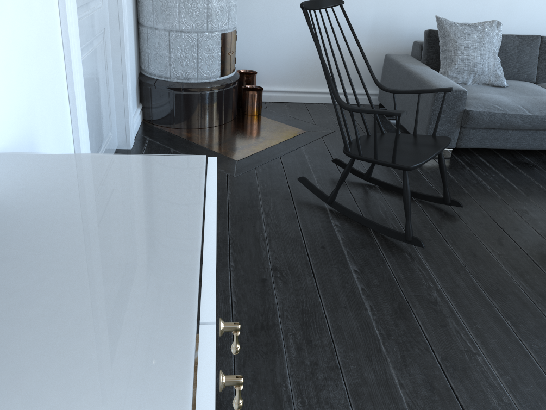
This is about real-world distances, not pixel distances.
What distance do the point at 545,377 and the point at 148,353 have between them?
8.26m

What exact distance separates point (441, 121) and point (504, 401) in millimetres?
1904

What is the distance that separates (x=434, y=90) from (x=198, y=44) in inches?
62.5

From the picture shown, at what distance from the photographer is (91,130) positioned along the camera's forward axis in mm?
2330

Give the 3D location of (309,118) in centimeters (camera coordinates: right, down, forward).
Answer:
(29, -69, 374)

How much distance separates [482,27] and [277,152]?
1.81 metres

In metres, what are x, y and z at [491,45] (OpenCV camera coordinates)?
(1.59, -1.16, 3.37)

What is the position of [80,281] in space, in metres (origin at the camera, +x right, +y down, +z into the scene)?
(-3.64, 1.44, 9.28)

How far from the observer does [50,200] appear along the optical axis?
376 inches

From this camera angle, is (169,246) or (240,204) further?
(169,246)

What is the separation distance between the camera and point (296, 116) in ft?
12.4

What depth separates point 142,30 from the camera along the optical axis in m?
3.18

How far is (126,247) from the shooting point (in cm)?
971

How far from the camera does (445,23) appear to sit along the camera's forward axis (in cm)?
336

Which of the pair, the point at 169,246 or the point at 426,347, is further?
the point at 169,246

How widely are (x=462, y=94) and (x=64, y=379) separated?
815 centimetres

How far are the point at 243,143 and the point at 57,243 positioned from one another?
742 centimetres

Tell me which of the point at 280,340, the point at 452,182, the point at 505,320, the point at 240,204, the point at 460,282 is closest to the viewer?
the point at 280,340

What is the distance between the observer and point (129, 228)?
32.3 feet

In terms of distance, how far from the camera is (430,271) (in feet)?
6.97

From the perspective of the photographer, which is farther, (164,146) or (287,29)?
(287,29)

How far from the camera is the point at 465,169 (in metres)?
3.07

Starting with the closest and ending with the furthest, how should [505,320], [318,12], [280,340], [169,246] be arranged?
1. [280,340]
2. [505,320]
3. [318,12]
4. [169,246]
